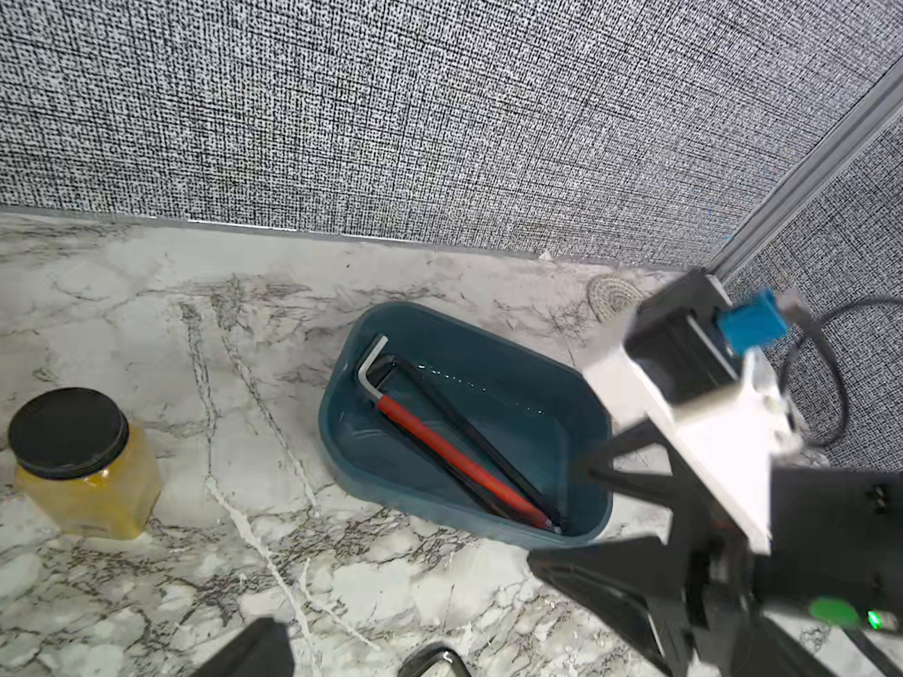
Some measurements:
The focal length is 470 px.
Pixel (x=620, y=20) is 245 millimetres above the work surface.
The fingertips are 271 millimetres off the work surface.
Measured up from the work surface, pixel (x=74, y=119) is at 58 millimetres.
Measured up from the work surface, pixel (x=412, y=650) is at 0 millimetres.
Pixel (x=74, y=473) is 97 millimetres above the work surface.
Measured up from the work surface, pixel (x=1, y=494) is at 0 millimetres.
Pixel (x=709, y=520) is 237 millimetres above the work surface.
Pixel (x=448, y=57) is 173 millimetres above the work surface.
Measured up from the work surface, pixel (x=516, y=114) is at 142 millimetres.
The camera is 369 millimetres above the work surface.
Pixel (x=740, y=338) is 294 millimetres above the work surface.
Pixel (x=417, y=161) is 74 millimetres above the work surface.
